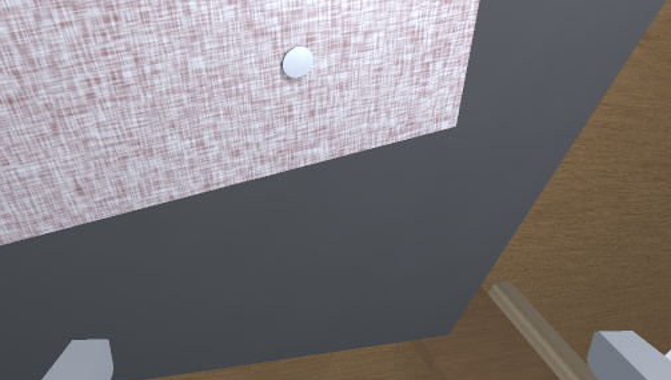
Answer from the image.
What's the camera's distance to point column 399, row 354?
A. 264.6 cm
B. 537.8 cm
A
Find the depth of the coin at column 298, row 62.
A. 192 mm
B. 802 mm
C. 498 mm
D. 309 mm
D
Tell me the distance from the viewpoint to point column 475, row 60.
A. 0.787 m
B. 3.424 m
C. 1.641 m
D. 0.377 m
D
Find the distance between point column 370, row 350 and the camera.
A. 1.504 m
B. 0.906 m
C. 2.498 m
C
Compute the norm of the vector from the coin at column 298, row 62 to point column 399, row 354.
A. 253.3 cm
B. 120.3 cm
A
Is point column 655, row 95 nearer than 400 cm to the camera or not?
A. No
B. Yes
B
